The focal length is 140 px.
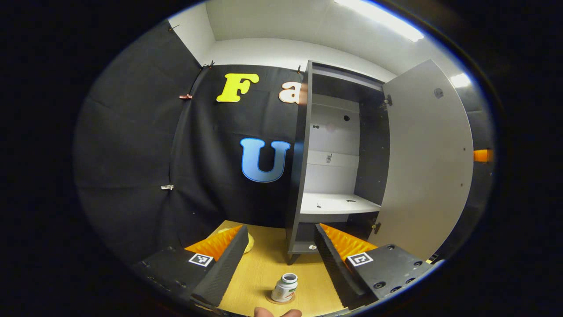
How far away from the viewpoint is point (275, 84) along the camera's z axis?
2.961ft

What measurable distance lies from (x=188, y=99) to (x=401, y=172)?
126.4 centimetres

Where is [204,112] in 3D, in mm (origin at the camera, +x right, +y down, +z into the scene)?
(-515, -375, 801)

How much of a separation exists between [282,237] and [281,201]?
25.6 cm

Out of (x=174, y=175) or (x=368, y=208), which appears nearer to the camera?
(x=368, y=208)

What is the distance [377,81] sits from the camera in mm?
435

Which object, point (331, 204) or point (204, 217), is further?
point (204, 217)

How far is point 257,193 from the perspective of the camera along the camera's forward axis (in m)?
0.846

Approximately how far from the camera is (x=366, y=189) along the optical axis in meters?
0.580

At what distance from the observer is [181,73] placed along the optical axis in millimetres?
598

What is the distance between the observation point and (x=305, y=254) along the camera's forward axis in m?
0.540

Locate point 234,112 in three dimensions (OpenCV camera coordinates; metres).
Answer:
(-0.304, -0.365, 0.851)

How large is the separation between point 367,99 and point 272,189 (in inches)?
32.29

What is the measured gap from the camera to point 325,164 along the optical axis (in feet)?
2.297

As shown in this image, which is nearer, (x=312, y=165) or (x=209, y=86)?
(x=312, y=165)

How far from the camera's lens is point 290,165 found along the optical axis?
0.863m

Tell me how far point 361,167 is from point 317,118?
381 mm

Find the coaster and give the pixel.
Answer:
(279, 300)
